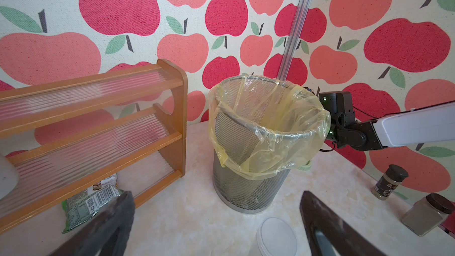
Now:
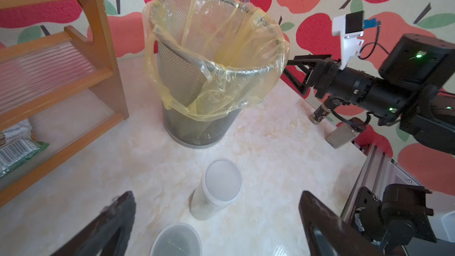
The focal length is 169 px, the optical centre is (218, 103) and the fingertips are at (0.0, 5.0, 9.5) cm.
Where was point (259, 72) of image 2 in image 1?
[304, 135]
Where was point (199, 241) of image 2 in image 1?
out of view
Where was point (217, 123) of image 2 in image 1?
[266, 184]
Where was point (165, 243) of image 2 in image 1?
out of view
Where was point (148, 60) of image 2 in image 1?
[211, 126]
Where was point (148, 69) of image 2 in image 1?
[210, 133]
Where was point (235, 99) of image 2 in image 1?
[283, 159]
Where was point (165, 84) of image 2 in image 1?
[221, 145]
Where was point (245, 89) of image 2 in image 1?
[291, 150]
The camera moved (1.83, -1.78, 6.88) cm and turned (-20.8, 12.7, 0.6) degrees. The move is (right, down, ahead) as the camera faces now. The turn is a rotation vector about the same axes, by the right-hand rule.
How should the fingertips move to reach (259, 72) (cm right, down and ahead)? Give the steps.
Same point in image 1: (304, 135)
Lens distortion: small
Without the rotation = (304, 135) rotated by (20.8, -12.7, -0.6) degrees = (261, 72)
Parallax in x = 261 − 259 = 2 px, too small to triangulate
Estimated depth ≈ 24.1 cm
Right of the camera ≈ 6.0 cm
Down from the camera ≈ -4.2 cm
From the fingertips = (right, down, depth) − fingertips = (6.0, -4.2, 24.1) − (0.0, 5.0, 9.5) = (6.0, -9.2, 14.6) cm
Would closing now pinch that exact spot? no
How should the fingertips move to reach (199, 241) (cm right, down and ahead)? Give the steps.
Same point in image 1: out of view, so can't triangulate
Estimated depth ≈ 22.3 cm
Right of the camera ≈ -2.4 cm
Down from the camera ≈ 17.0 cm
From the fingertips = (right, down, depth) − fingertips = (-2.4, 17.0, 22.3) − (0.0, 5.0, 9.5) = (-2.4, 12.0, 12.8) cm
Would closing now pinch that exact spot? no
